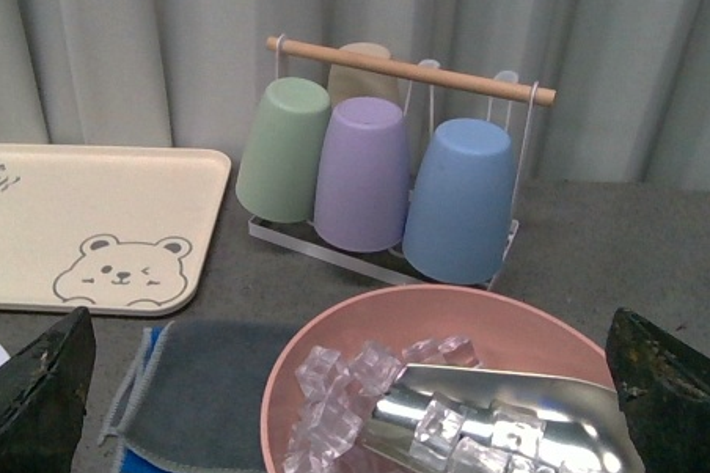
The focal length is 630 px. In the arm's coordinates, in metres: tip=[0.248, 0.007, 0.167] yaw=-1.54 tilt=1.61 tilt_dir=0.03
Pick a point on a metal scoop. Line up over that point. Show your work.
Metal scoop: pixel (585, 420)
Where the gripper would land: below the picture
Gap right in the picture: about 0.133 m
Gap up in the picture: about 0.137 m
Picture right, in the arm's axes = (cos(yaw), sin(yaw)) = (cos(-1.54), sin(-1.54)) = (0.031, -1.000)
Picture up, in the arm's axes = (-sin(yaw), cos(yaw)) = (1.000, 0.031)
Move = gap right * picture right + gap up * picture up = 0.133 * (0.031, -1.000) + 0.137 * (1.000, 0.031) = (0.141, -0.129) m
New position = tip + move = (0.248, 0.007) + (0.141, -0.129) = (0.389, -0.122) m
Distance to move = sqrt(0.141^2 + (-0.129)^2) = 0.191 m
Already lined up (within 0.02 m)? 0.191 >= 0.02, so no
